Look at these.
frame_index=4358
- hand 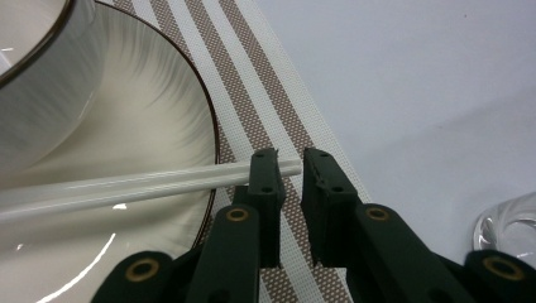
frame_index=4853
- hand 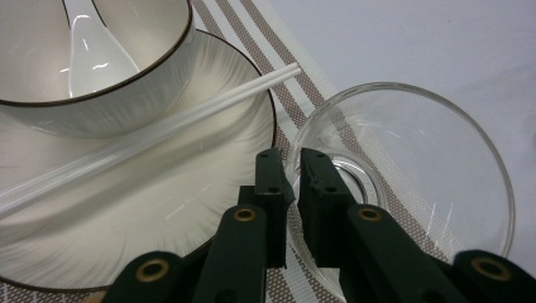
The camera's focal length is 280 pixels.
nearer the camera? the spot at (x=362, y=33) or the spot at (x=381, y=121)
the spot at (x=381, y=121)
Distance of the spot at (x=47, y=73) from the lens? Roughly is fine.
0.16 metres
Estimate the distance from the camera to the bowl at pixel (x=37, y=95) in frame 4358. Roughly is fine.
0.08 metres
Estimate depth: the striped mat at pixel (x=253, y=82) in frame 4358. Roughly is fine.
0.17 metres
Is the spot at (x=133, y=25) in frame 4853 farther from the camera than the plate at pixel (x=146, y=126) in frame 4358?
yes
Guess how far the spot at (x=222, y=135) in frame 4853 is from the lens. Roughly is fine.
0.19 metres
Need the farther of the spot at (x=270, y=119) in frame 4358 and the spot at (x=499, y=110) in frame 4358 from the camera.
the spot at (x=499, y=110) in frame 4358
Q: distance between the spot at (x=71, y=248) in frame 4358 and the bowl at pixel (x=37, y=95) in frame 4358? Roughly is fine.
0.07 metres
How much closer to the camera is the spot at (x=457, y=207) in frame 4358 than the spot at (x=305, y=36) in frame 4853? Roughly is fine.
0.10 metres
